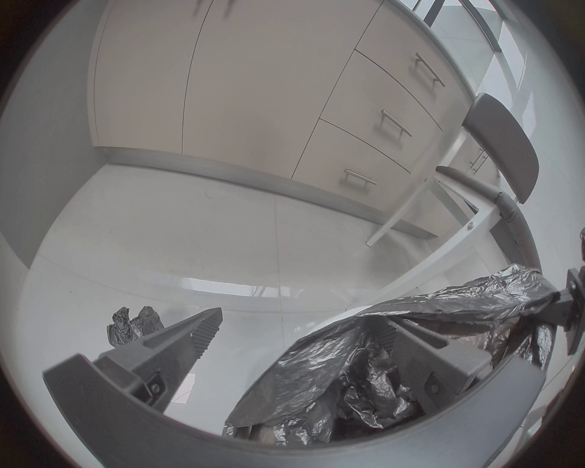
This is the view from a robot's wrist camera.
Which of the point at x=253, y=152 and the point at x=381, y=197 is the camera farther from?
point at x=381, y=197
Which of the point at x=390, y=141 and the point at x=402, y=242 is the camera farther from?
point at x=402, y=242
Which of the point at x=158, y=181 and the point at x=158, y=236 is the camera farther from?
point at x=158, y=181
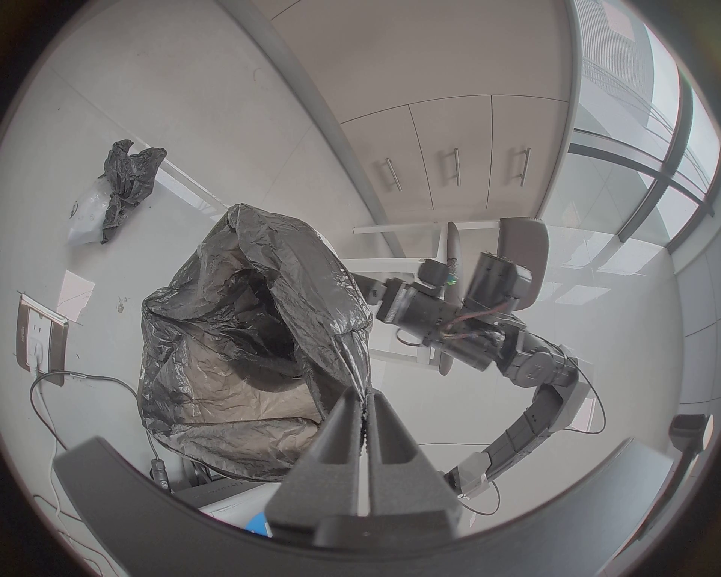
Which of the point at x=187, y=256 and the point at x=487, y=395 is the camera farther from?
point at x=487, y=395
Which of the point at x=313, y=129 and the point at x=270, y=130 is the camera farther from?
point at x=313, y=129
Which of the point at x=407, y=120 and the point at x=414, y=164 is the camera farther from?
point at x=414, y=164
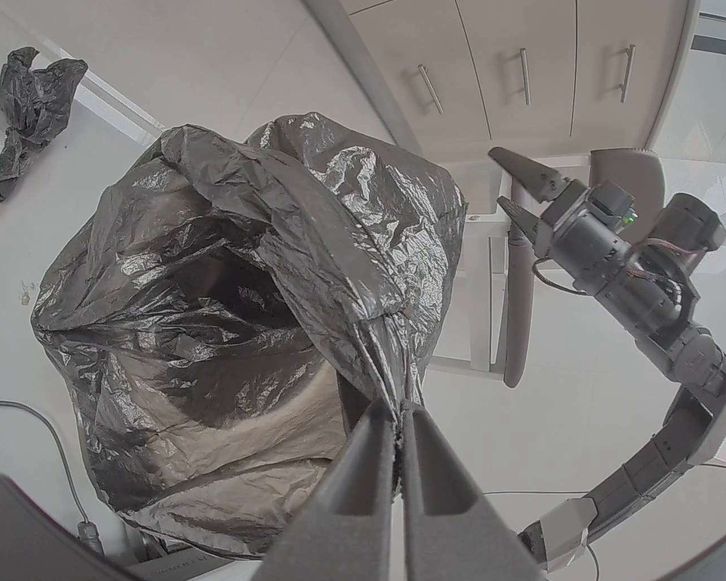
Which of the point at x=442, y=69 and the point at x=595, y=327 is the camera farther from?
point at x=595, y=327
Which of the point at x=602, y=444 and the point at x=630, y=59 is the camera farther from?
point at x=602, y=444
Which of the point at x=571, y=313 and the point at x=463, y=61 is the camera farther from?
point at x=571, y=313
